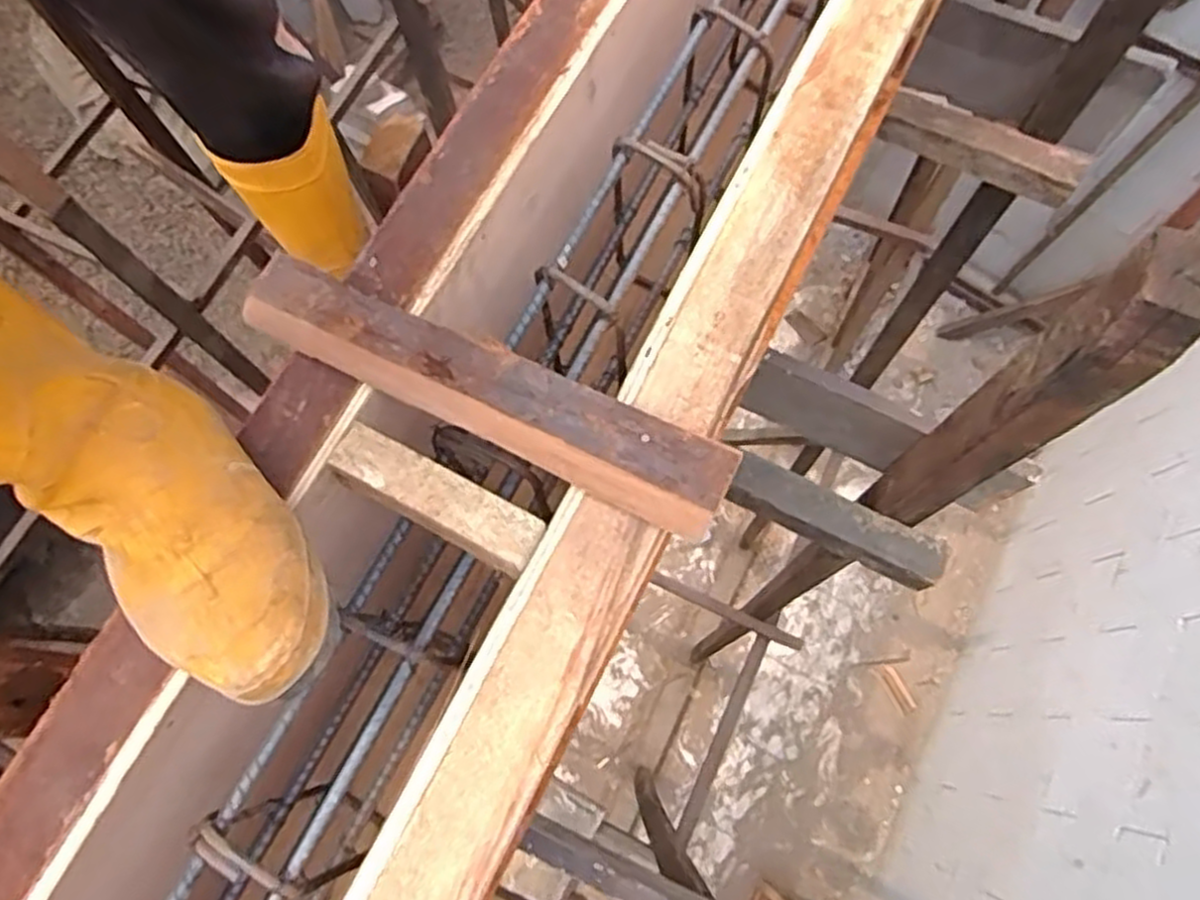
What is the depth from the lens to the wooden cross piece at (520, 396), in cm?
52.7
